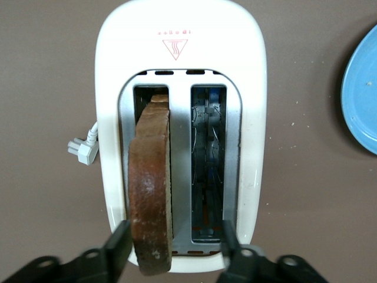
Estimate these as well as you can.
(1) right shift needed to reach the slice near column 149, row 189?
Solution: No.
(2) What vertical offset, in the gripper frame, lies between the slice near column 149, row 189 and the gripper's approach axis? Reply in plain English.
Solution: Shift 4.3 centimeters up to line up.
